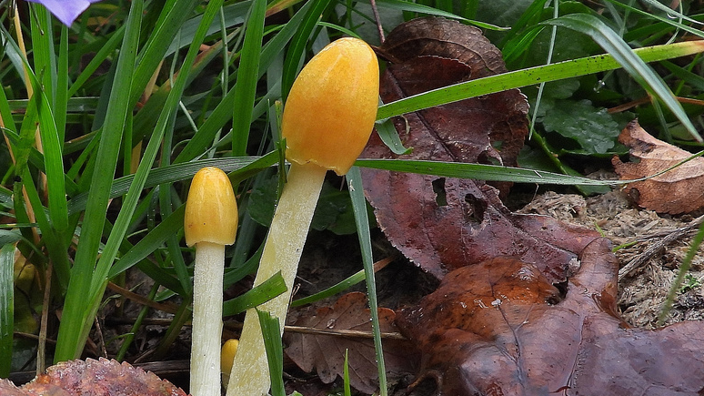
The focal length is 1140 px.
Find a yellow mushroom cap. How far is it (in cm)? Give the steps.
Position in the image: (333, 106)
Endpoints: (311, 163), (358, 39)
Apparent size = sqrt((358 - 311)**2 + (163 - 39)**2) = 133 px
True size ~ 1.8 cm
Distance = focal length * true size / apparent size = 1140 * 1.8 / 133 = 15.4 cm
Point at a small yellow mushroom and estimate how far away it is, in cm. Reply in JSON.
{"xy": [310, 155], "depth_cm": 16.1}
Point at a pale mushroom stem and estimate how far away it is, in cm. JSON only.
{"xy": [271, 264], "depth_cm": 17.0}
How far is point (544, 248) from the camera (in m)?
0.194
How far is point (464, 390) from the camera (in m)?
0.167
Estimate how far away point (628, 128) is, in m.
0.212
